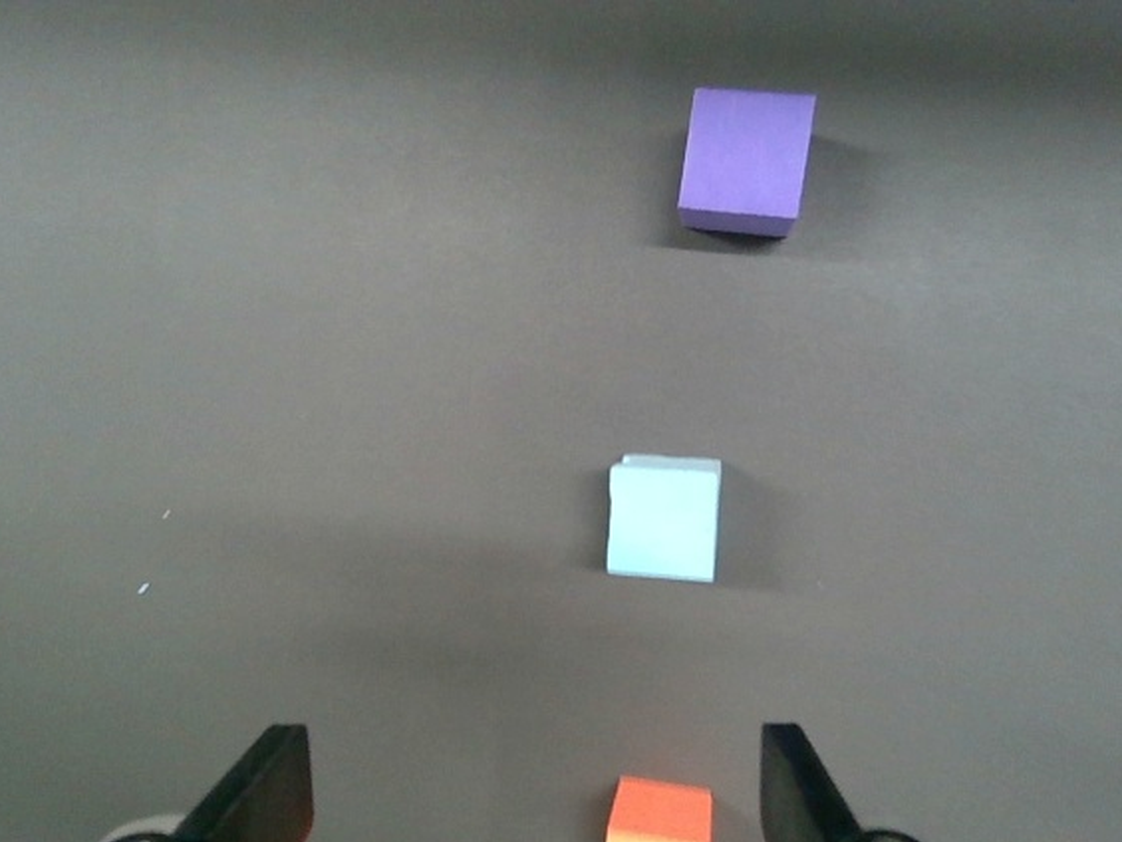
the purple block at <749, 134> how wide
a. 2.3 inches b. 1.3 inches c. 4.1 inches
a
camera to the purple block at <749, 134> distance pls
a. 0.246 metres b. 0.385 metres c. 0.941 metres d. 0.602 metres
b
